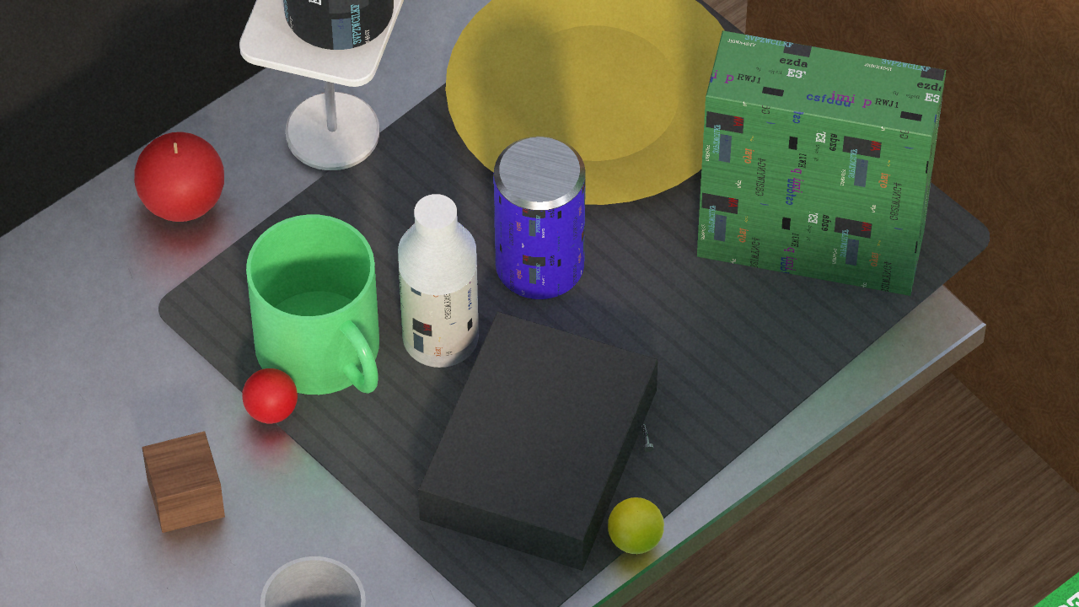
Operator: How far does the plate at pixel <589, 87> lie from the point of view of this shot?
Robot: 9.9 feet.
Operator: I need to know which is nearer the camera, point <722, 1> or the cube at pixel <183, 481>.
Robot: The cube at pixel <183, 481>.
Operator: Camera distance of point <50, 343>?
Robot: 9.5 feet.
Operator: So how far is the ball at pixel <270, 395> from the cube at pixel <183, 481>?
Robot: 0.3 feet.
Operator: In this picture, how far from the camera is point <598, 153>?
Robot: 9.8 feet.
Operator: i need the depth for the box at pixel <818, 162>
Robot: 9.2 feet.
